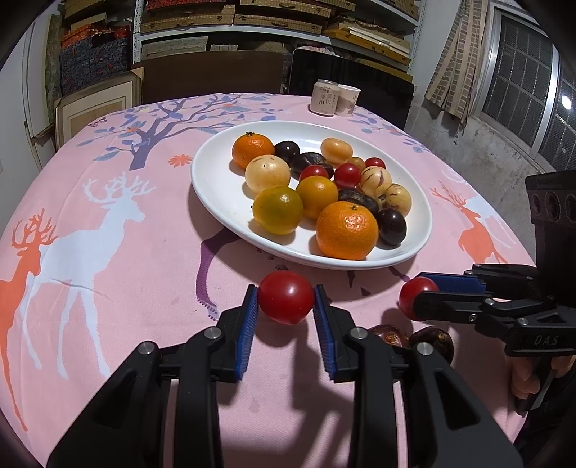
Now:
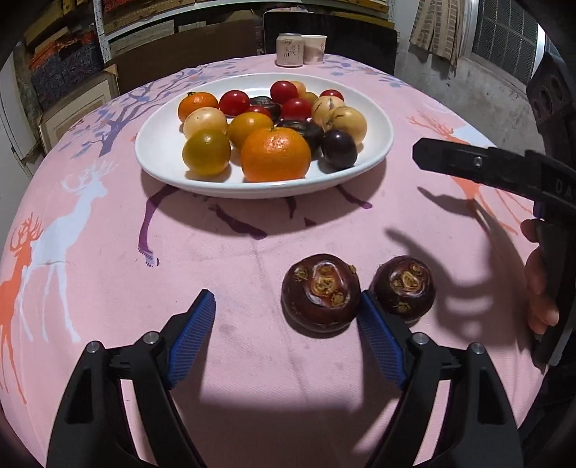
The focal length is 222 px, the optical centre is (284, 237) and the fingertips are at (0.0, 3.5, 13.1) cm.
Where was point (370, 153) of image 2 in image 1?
[416, 236]
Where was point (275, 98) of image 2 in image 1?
[329, 158]
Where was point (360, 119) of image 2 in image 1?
[408, 198]
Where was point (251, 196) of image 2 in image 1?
[323, 267]
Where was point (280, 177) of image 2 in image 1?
[354, 256]
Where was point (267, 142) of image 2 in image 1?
[350, 220]
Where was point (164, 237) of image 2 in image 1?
[228, 290]
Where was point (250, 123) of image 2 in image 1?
[319, 188]
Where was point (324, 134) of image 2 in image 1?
[382, 212]
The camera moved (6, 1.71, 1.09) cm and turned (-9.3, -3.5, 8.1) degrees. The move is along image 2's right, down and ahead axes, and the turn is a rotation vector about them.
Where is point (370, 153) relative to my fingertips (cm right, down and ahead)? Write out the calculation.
Match in image 1: (416, 236)
Lens distortion: too large to triangulate
Depth: about 16.8 cm
Right of the camera: about 7.2 cm
Down from the camera: about -7.1 cm
From the fingertips = (right, down, depth) - fingertips = (7.2, -7.1, 16.8) - (0.0, 3.5, 13.1) = (7.2, -10.6, 3.7) cm
Would closing now pinch that exact spot? no
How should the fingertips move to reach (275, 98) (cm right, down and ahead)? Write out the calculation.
Match in image 1: (329, 158)
Lens distortion: too large to triangulate
Depth: about 20.8 cm
Right of the camera: about -1.1 cm
Down from the camera: about -15.2 cm
From the fingertips = (right, down, depth) - fingertips = (-1.1, -15.2, 20.8) - (0.0, 3.5, 13.1) = (-1.1, -18.7, 7.7) cm
Would closing now pinch that exact spot? no
